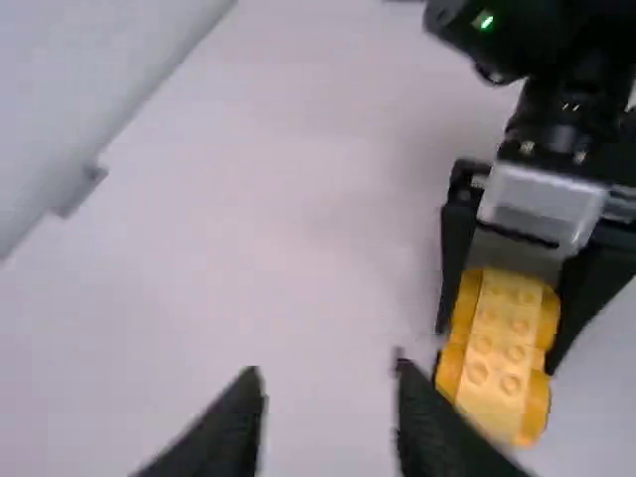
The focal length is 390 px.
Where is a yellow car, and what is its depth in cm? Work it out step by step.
Location: (500, 349)
Endpoints: (441, 348), (544, 364)
Apparent span = √((544 − 441)² + (364 − 348)²) = 104 px
Actual span ≈ 5.5 cm
Distance = focal length × actual span ÷ apparent span = 390 × 5.5 ÷ 104 = 20.6 cm
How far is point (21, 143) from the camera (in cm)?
36.6
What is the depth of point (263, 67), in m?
0.442
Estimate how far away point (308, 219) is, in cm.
31.8
